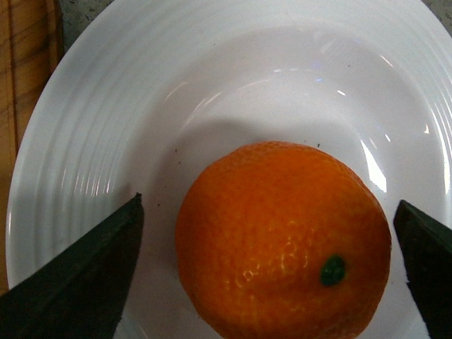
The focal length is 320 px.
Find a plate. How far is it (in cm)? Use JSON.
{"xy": [86, 116], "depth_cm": 10.0}
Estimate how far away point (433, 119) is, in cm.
15.4
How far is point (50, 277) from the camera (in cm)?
6.7
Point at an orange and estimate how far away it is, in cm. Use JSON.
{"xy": [281, 240], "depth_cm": 8.4}
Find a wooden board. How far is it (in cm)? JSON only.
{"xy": [8, 116], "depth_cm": 10.9}
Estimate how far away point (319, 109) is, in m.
0.151
